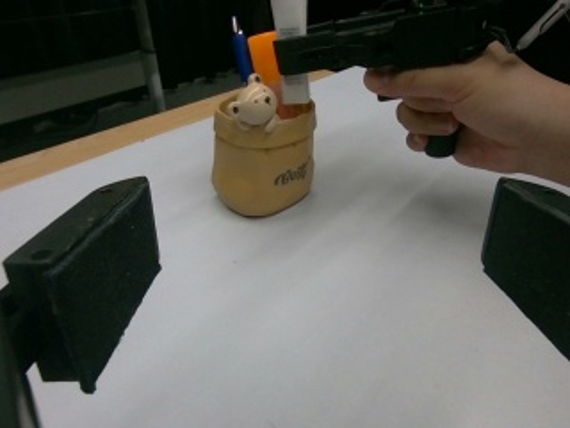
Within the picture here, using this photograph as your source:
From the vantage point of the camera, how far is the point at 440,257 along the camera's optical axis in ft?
0.895

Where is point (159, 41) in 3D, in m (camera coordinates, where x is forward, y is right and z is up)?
(2.176, -0.704, 0.966)

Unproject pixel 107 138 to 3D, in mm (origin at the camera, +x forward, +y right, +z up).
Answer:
(464, -211, 90)

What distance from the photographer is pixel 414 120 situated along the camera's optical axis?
28.2cm

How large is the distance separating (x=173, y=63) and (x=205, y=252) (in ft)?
7.563

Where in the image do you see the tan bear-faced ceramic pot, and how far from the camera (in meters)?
[264, 161], 0.279 meters

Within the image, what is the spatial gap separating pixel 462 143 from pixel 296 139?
125 millimetres

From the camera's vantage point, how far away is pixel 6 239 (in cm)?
28.6

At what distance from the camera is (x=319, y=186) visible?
0.348 metres

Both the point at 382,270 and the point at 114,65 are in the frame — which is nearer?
the point at 382,270

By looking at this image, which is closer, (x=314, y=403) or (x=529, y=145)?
(x=314, y=403)

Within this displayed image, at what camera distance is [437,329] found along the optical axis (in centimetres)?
22.3

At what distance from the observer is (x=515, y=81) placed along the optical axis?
0.232 metres

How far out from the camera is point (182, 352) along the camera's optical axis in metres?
0.211

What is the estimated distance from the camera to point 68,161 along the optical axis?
415 millimetres

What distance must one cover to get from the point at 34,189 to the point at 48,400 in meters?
0.216

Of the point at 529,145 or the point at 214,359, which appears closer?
the point at 214,359

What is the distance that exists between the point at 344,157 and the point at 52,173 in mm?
280
